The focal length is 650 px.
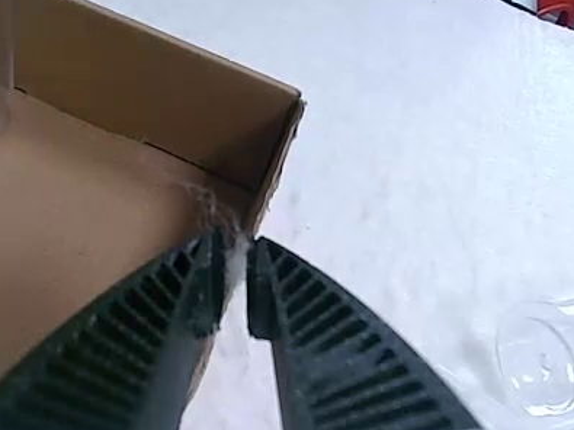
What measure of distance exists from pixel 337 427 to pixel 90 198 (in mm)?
179

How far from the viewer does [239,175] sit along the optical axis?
10.42 inches

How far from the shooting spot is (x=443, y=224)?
0.969 feet

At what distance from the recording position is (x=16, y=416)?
3.55 inches

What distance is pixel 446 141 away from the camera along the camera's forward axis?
33.8 centimetres

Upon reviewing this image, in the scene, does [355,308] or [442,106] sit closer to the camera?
[355,308]

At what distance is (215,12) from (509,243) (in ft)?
0.645

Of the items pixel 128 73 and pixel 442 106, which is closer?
pixel 128 73

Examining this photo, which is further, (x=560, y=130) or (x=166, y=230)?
(x=560, y=130)

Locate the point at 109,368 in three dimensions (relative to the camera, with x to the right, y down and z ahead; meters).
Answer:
(-0.027, 0.023, 0.101)

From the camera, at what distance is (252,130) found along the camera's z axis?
0.244 metres

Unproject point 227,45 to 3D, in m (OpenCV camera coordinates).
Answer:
(-0.031, -0.089, 0.341)

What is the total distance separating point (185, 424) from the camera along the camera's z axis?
0.203 meters

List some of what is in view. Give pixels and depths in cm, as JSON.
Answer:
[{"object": "cardboard box", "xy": [122, 83], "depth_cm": 24.6}]

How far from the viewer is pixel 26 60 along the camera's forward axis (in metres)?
0.252

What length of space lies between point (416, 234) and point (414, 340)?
2.12 inches

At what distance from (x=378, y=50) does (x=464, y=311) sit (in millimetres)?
176

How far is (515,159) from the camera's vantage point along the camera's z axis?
34.3cm
